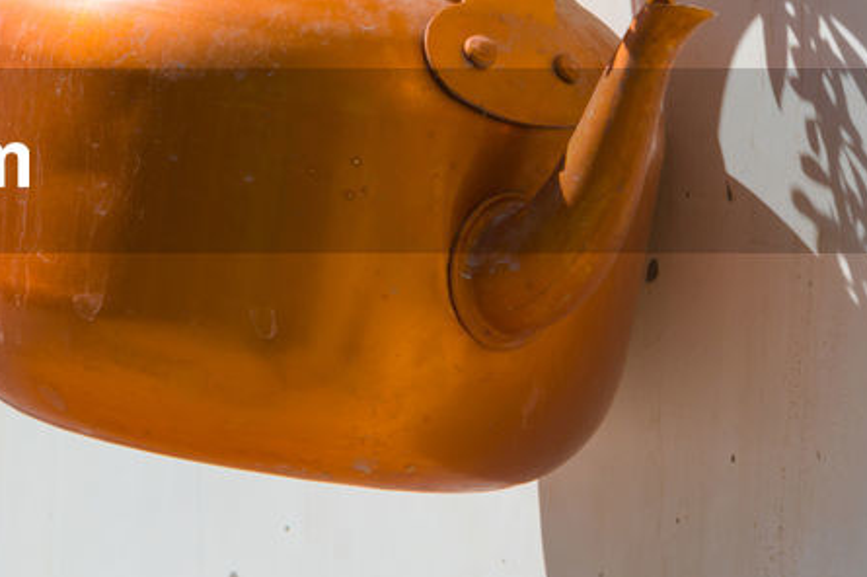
What's the depth of the kettle spout at (577,199) in this frame (cm)? Digits only. 97.3
Work out how far the hanging planter at (322,135) is from the camera's viewpoint. Use cm. Digits only. 97.9
